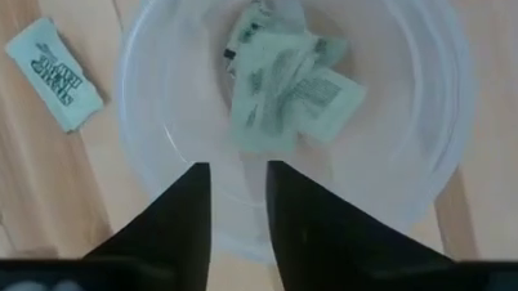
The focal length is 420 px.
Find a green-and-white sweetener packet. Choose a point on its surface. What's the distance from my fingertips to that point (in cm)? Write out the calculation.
Where the fingertips would meet: at (242, 180), depth ≈ 11.0 cm
Green-and-white sweetener packet: at (285, 94), depth ≈ 19.8 cm
Ahead = object depth - fingertip depth = 19.8 - 11.0 = 8.8 cm
Right of the fingertips ≈ 2.8 cm
Down from the fingertips ≈ -2.5 cm
Straight-line distance = sqrt(ahead^2 + right^2 + down^2) = sqrt(8.8^2 + 2.8^2 + (-2.5)^2) = 9.6 cm
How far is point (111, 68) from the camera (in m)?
0.228
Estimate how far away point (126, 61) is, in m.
0.135
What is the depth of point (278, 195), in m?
0.089
